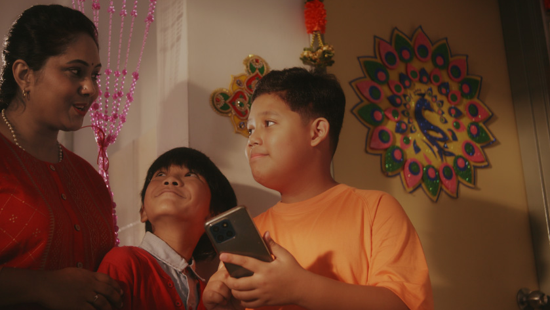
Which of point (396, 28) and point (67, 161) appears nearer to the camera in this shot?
point (67, 161)

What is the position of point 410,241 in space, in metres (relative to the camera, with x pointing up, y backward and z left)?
(-0.17, -1.14, -0.27)

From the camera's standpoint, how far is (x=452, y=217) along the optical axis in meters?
2.17

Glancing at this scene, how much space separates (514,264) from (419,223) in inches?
20.8

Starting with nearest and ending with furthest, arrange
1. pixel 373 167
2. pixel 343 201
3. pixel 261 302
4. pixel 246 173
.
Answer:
pixel 261 302 → pixel 343 201 → pixel 246 173 → pixel 373 167

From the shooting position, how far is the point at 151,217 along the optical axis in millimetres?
1293

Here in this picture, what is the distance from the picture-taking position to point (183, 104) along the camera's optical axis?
157 centimetres

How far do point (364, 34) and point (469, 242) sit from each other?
895 millimetres

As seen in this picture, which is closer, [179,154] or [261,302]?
[261,302]

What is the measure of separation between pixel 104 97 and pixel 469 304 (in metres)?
1.57

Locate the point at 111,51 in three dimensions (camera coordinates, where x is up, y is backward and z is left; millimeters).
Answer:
(422, -2214, 670)

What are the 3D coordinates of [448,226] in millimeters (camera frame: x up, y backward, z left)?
(-270, -2153, -652)

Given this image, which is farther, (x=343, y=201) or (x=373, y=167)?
(x=373, y=167)

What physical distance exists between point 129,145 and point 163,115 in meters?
0.43

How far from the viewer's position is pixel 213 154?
1.57m

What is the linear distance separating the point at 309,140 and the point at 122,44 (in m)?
1.17

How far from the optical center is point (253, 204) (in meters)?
1.60

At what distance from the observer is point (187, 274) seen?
1295 mm

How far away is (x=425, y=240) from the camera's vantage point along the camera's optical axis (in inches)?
81.6

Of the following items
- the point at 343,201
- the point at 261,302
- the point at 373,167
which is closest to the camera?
the point at 261,302

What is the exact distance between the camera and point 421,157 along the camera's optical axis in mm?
2129

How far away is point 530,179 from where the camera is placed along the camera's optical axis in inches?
95.4

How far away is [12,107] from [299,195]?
2.22 ft
